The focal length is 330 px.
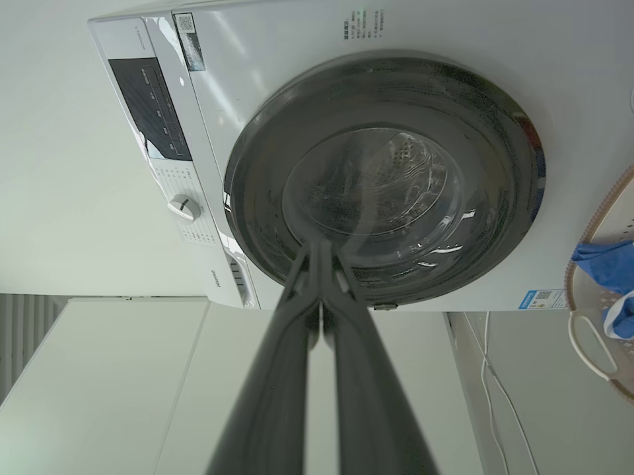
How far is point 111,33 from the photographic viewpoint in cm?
41.1

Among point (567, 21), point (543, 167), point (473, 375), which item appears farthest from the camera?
point (473, 375)

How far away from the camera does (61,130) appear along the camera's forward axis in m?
1.077

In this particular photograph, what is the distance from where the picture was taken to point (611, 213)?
462 mm

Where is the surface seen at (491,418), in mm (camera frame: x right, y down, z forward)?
(648, 675, 1195)

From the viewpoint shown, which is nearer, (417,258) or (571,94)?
(571,94)

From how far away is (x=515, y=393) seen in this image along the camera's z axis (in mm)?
1032

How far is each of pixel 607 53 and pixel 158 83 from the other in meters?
0.579

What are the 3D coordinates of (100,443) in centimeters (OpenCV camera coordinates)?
(-87.6, 83.1, 128.2)

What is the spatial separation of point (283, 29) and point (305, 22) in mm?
27

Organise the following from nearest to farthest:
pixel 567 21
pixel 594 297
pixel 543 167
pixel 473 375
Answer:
pixel 567 21
pixel 543 167
pixel 594 297
pixel 473 375

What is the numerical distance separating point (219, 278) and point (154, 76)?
40.7 centimetres

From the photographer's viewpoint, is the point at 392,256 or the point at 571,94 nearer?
the point at 571,94

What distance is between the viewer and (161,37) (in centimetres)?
39.9

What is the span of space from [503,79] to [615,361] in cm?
44.2

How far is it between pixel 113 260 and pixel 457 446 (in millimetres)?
1679

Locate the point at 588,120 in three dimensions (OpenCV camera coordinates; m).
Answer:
(0.376, -0.163, 0.435)

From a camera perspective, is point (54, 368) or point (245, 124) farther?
point (54, 368)

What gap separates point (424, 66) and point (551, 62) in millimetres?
176

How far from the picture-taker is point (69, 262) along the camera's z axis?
5.233 feet

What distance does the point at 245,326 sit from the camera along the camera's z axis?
1637 millimetres

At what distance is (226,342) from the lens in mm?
1578

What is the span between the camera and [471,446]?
117.4 cm
